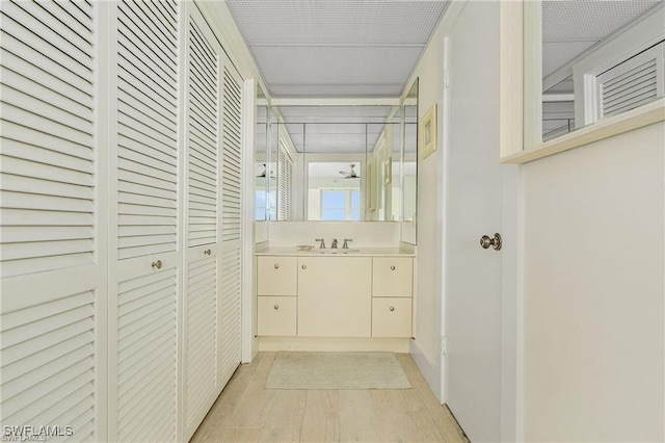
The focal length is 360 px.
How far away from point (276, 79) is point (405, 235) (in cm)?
165

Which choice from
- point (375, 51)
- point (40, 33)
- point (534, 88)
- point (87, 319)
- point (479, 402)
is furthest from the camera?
point (375, 51)

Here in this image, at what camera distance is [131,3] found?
109cm

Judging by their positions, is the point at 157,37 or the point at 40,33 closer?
the point at 40,33

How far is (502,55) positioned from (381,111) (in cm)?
192

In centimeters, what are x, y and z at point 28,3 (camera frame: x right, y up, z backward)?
(-62, 44, -73)

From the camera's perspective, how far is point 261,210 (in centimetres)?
301

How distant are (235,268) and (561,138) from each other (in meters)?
1.92

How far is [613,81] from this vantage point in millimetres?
791

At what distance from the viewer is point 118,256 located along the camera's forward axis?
3.45 feet

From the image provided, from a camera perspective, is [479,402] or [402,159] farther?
[402,159]

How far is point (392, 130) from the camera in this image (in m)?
3.08

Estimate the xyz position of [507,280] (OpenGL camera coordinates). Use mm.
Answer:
(624, -209, -1272)

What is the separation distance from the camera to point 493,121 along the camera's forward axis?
4.63 ft

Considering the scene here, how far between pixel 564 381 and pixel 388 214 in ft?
7.27

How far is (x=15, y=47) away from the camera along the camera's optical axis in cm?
71

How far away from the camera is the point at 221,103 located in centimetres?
197

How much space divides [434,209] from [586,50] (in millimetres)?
1365

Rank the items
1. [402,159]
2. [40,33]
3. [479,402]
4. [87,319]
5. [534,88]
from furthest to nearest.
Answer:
[402,159], [479,402], [534,88], [87,319], [40,33]

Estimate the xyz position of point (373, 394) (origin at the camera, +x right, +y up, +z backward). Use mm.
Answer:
(239, -1006, -2076)

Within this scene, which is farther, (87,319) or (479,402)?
(479,402)

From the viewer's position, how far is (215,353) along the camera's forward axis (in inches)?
75.4

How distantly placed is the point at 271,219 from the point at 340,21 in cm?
169
